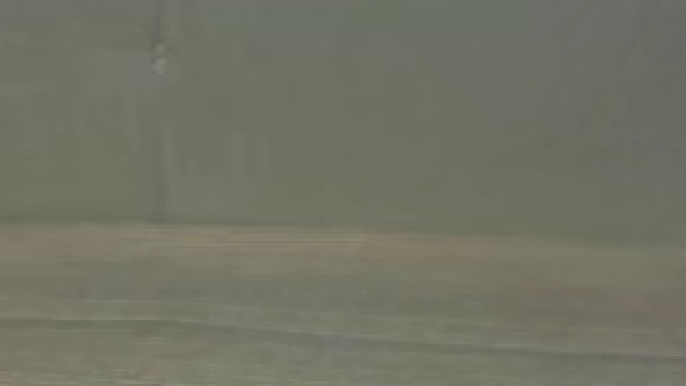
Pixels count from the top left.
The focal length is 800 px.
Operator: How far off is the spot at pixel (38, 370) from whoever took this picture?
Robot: 43.2 centimeters
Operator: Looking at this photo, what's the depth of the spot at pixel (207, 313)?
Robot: 50.5 centimeters
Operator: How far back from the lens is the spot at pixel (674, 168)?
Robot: 62.7 centimeters
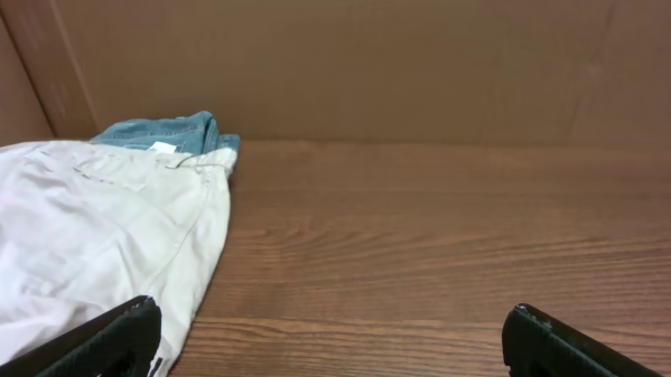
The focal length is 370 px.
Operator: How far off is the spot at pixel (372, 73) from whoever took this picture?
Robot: 57.0 centimeters
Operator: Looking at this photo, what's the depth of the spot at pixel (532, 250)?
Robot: 38.3 centimeters
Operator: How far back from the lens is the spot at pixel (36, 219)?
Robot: 35.2 centimeters
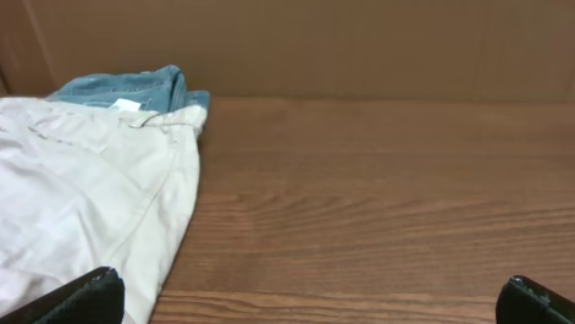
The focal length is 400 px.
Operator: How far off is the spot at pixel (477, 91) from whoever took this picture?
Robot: 59.0 centimeters
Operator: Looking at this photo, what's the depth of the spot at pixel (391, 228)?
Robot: 36.5 centimeters
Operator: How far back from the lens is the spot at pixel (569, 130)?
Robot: 51.2 centimeters
